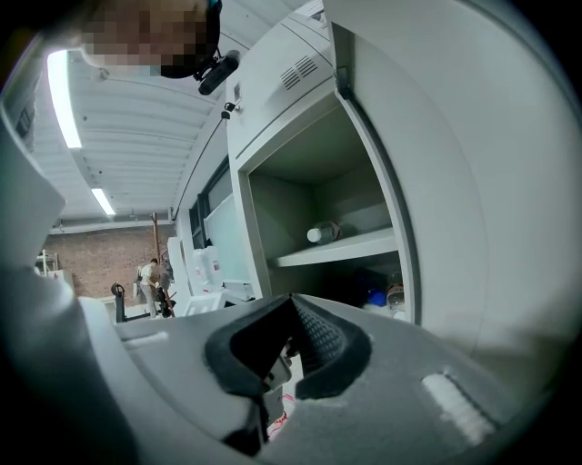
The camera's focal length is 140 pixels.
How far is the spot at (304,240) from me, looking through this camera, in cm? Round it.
around 44 cm
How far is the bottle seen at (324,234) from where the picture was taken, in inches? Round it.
around 13 in
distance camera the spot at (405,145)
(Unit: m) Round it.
around 0.08 m
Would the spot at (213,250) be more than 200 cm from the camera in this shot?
no
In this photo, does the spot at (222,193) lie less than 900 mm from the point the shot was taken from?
no
